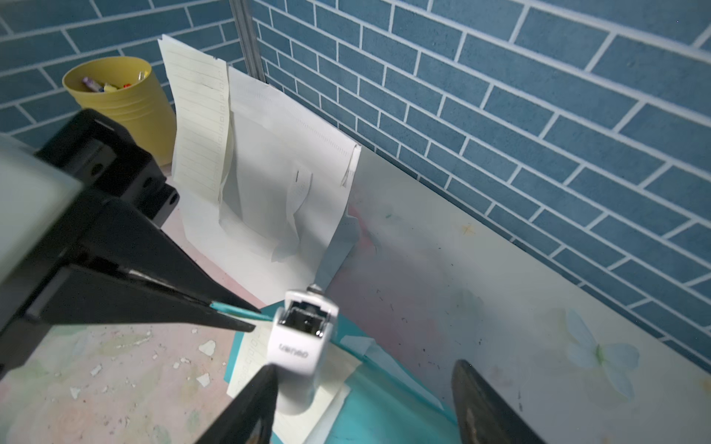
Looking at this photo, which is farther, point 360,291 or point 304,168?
point 360,291

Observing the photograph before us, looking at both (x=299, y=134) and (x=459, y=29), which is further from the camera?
(x=459, y=29)

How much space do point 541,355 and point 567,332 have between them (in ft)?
0.221

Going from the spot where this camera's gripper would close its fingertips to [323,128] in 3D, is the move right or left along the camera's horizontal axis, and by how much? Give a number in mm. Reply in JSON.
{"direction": "left", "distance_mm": 31}

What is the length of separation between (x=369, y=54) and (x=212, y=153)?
36.1 cm

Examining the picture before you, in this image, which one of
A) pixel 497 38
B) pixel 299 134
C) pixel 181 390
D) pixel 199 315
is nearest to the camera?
pixel 199 315

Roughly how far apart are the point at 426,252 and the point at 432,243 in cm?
2.5

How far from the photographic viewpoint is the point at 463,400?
0.084m

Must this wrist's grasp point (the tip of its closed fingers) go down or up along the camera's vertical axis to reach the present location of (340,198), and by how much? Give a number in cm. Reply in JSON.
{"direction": "up", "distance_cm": 7.8}

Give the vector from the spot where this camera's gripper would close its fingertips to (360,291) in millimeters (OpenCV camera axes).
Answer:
(3, 41, 306)

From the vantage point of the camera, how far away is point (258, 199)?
27.9 cm

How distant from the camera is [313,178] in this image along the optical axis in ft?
0.773

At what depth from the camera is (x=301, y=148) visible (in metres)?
0.229

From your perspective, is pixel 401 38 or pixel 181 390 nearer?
pixel 181 390

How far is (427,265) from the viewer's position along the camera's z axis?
0.440m

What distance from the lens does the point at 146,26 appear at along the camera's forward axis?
51.9 cm

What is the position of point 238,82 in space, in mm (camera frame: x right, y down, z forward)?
(-111, -128, 231)

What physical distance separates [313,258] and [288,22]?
0.557m

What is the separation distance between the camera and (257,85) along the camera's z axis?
0.225m

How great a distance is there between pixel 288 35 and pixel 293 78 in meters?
0.092

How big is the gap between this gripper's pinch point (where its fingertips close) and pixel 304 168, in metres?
0.183

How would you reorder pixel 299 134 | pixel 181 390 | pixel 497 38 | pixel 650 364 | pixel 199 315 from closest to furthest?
pixel 199 315 < pixel 299 134 < pixel 181 390 < pixel 497 38 < pixel 650 364

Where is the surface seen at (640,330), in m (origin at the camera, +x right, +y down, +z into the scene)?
(0.460, 0.152, 0.406)

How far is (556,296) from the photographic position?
426 mm

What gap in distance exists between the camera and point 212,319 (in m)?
0.110

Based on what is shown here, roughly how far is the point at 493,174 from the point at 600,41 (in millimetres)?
204

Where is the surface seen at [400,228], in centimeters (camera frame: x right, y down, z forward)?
(8.0, -0.3, 48.1)
